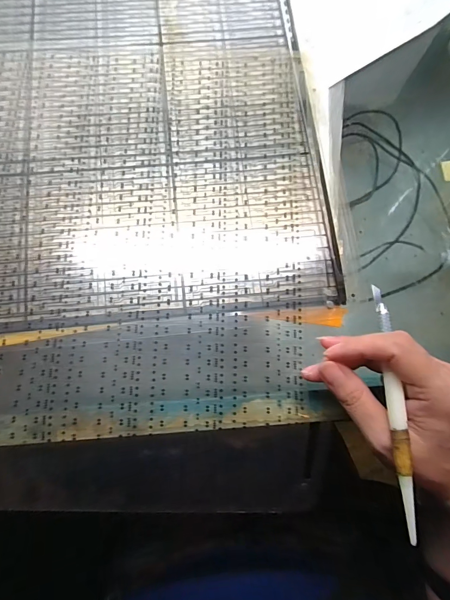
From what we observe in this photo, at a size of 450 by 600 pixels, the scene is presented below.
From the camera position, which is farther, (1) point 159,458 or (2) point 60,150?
(1) point 159,458

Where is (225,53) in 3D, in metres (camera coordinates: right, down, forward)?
(-0.001, -0.236, 0.349)

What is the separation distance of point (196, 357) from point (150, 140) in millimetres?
197

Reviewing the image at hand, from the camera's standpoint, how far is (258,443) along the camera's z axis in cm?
43.2

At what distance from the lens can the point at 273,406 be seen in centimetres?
25.7

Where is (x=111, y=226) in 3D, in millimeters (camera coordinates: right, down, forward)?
(-94, -60, 285)

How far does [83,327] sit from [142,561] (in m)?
0.326

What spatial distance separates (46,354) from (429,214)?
0.520m

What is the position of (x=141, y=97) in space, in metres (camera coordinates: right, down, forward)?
(-0.078, -0.185, 0.326)

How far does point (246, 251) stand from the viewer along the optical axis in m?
0.286

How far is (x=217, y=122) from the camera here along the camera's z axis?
1.063ft

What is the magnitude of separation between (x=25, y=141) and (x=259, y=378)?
283 mm

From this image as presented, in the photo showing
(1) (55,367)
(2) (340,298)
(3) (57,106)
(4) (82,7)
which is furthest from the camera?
(4) (82,7)

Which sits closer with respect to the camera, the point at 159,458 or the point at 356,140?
the point at 159,458

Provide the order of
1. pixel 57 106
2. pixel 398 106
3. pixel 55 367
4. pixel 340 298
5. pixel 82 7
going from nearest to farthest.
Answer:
pixel 55 367 < pixel 340 298 < pixel 57 106 < pixel 82 7 < pixel 398 106

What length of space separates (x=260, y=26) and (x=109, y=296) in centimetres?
31.0

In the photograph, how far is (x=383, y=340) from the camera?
0.697 ft

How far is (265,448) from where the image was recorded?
0.429 metres

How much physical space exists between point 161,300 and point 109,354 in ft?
0.185

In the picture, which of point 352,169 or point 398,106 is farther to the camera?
point 398,106

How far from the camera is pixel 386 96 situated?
2.750 feet

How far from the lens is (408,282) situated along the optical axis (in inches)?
18.97

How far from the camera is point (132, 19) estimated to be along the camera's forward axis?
355mm
